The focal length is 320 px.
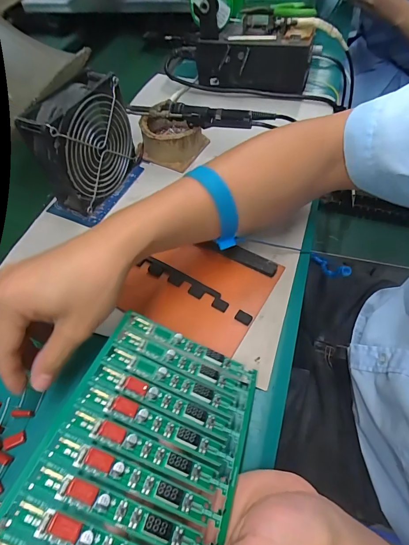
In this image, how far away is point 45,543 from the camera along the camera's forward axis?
0.163 meters

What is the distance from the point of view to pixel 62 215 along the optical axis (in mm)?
401

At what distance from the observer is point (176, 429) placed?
21.8 cm

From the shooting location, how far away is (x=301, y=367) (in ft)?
1.839

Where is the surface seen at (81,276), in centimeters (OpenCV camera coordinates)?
(-8.7, 0.3, 22.6)

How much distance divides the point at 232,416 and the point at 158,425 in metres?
0.056

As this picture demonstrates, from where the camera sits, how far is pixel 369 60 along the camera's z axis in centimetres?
83.9

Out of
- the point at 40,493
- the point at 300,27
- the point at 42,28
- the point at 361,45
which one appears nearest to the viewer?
the point at 40,493

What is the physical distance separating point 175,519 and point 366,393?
0.268 m

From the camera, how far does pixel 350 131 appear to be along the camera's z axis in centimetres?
28.2

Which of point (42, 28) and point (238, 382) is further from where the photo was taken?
point (42, 28)

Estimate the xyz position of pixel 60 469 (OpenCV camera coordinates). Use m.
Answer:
(-0.083, 0.113, 0.184)

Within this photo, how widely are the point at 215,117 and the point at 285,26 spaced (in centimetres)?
22.5

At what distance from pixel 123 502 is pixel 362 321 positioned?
406mm

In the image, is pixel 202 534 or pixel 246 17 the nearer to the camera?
pixel 202 534

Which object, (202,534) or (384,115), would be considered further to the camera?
(384,115)

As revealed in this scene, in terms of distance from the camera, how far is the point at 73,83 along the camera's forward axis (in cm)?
34.3

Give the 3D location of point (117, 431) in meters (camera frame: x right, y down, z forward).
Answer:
(-0.055, 0.101, 0.204)

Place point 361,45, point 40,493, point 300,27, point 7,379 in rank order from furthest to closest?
point 361,45, point 300,27, point 7,379, point 40,493

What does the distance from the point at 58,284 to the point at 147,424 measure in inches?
4.45

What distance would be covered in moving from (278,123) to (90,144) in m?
0.226

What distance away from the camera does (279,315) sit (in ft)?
1.041

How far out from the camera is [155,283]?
340 millimetres
